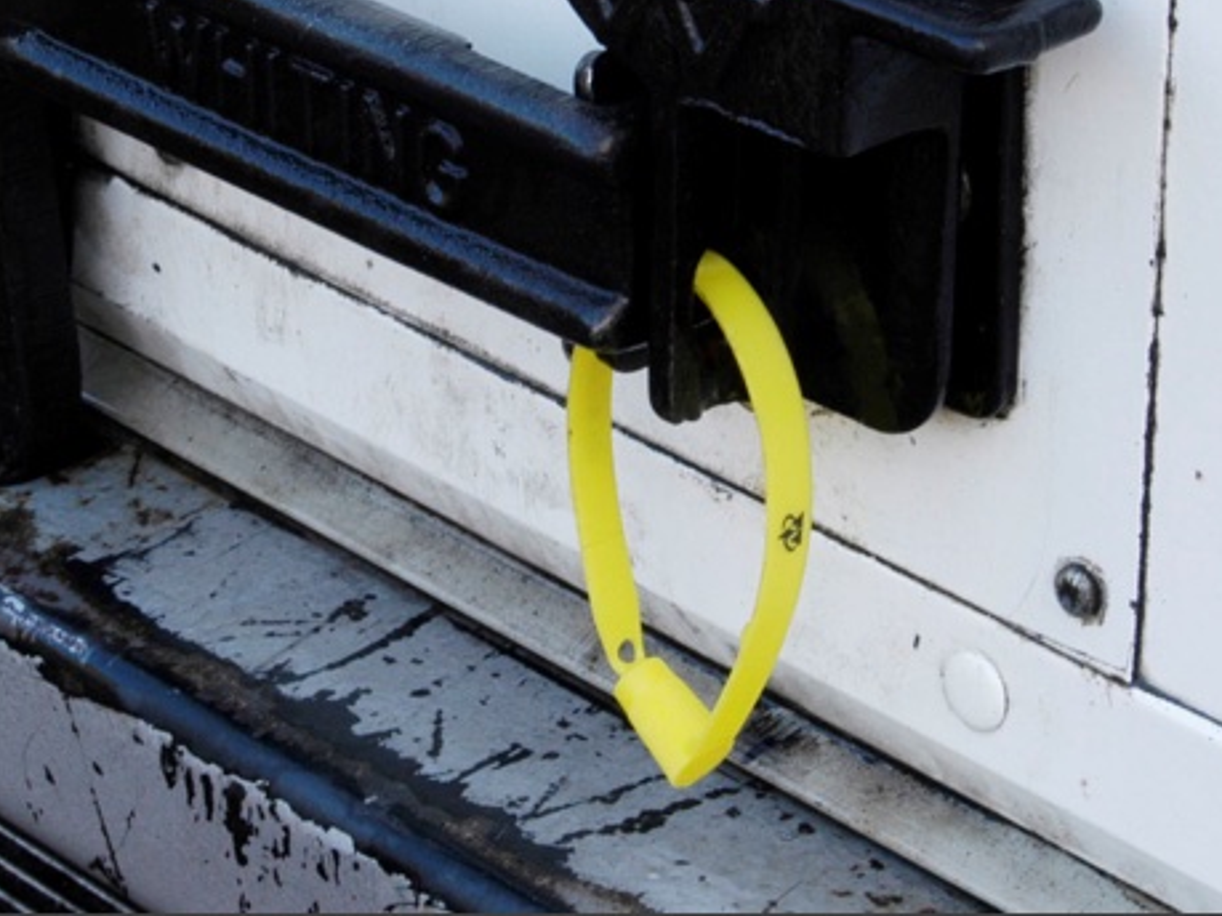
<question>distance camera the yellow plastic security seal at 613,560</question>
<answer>roughly 106.9 cm</answer>
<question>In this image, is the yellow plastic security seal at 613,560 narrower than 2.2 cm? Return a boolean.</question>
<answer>false</answer>
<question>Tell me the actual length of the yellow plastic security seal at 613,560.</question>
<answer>roughly 10.6 cm</answer>
